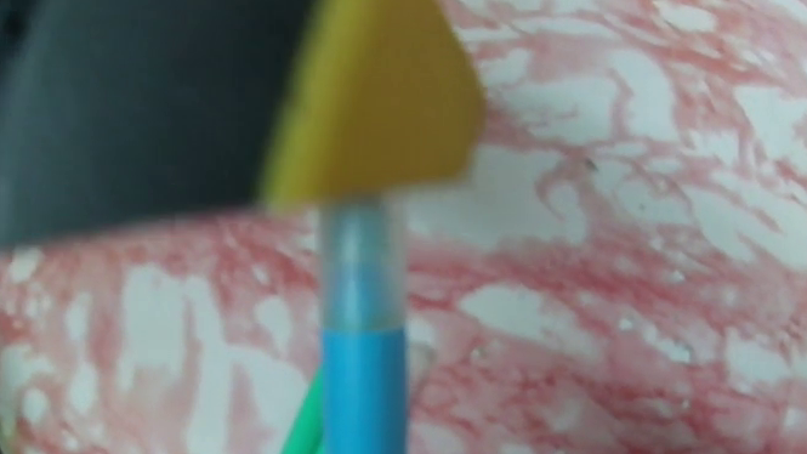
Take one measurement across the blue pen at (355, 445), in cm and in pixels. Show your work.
Real span ≈ 1.3 cm
Opposite edges: (326, 446), (406, 444)
Apparent span = √((406 − 326)² + (446 − 444)²) = 80 px
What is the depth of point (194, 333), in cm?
26.6
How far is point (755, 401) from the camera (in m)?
0.172
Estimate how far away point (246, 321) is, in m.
0.259
